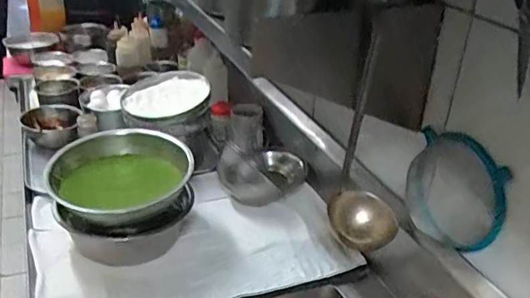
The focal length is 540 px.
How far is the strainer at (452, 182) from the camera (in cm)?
84.6
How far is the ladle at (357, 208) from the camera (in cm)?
85.2
